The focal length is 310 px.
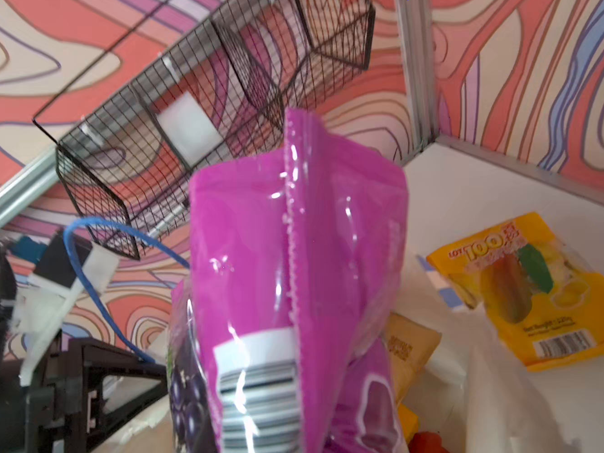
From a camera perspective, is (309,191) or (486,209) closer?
(309,191)

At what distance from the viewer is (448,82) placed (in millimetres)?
606

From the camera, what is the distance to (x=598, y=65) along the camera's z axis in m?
0.433

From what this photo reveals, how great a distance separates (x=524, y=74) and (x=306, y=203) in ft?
1.858

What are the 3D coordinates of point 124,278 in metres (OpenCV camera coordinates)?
(-0.321, 0.089, 0.500)

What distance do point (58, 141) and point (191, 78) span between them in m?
0.184

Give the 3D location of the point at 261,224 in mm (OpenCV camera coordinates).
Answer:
(-9, 0, 63)

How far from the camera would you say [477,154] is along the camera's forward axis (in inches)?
24.30

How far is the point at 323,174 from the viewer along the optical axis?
0.068 metres

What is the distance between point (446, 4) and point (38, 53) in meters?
0.573

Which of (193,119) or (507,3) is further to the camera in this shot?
(507,3)

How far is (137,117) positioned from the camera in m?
0.380

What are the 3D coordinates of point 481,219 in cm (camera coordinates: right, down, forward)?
(26.6, -0.8, 52.2)

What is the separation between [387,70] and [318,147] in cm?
59.6

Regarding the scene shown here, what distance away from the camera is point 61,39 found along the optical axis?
320 mm

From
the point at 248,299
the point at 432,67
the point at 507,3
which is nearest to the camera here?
the point at 248,299

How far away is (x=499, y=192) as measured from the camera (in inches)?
21.34

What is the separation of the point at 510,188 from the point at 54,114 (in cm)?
66.3

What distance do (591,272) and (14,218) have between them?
27.39 inches

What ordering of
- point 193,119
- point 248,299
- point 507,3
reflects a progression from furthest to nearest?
point 507,3 > point 193,119 > point 248,299

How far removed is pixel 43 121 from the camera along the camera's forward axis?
0.340 meters

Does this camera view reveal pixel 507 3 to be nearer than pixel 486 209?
Yes

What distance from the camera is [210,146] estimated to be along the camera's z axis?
0.311 m
